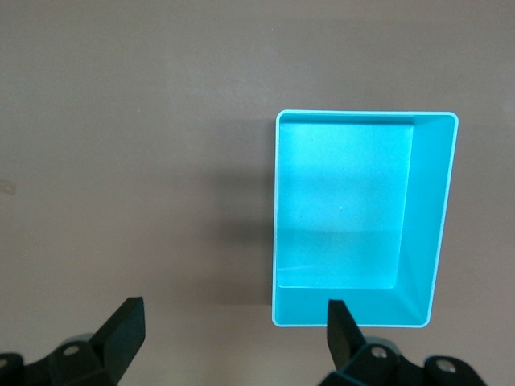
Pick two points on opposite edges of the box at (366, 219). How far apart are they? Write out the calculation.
Actual size ~ 25.5 cm
Edges: (274, 217), (444, 221)
Apparent size = sqrt((444 - 274)**2 + (221 - 217)**2) = 170 px
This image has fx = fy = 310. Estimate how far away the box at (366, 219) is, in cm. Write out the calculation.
Distance from the camera = focal length * actual size / apparent size = 310 * 25.5 / 170 = 46.5 cm
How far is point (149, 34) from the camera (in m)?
0.473
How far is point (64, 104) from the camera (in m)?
0.495
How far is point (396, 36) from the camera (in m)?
0.472
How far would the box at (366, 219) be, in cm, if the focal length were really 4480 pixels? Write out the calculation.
Distance from the camera = focal length * actual size / apparent size = 4480 * 25.5 / 170 = 672.0 cm
